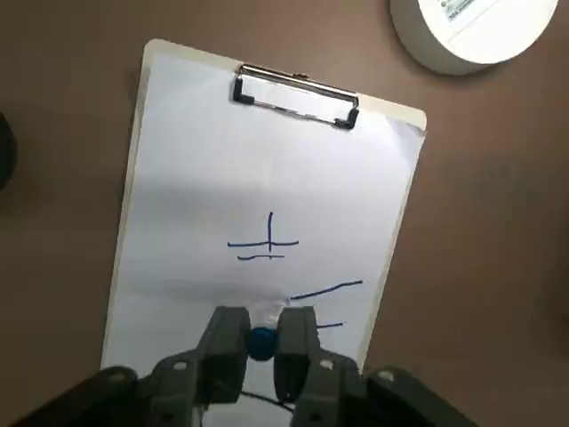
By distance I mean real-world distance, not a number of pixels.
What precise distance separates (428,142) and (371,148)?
5.2cm

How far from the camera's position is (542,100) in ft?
0.984

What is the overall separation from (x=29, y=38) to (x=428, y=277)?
1.164 ft

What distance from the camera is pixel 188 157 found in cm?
25.3

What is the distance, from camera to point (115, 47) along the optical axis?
23.4 centimetres

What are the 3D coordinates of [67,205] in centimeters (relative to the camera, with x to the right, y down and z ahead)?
(-15.9, -0.8, 24.6)

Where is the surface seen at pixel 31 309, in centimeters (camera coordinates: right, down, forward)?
(-19.1, 6.9, 25.4)

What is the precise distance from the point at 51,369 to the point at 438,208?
1.123ft

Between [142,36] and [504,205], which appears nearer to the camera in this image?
[142,36]

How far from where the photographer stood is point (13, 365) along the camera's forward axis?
25.9cm

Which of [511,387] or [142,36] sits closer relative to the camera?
[142,36]

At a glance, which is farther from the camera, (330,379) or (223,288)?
(223,288)

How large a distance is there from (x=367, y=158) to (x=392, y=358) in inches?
7.38

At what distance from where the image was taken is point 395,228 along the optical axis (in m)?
0.294

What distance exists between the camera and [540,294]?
0.339 m

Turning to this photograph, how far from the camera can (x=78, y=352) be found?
266 millimetres

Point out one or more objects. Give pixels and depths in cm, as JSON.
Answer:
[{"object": "blue pen", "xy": [261, 342], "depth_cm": 13.2}, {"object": "metal clip", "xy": [296, 97], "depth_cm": 25.6}]

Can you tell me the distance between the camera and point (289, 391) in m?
0.116
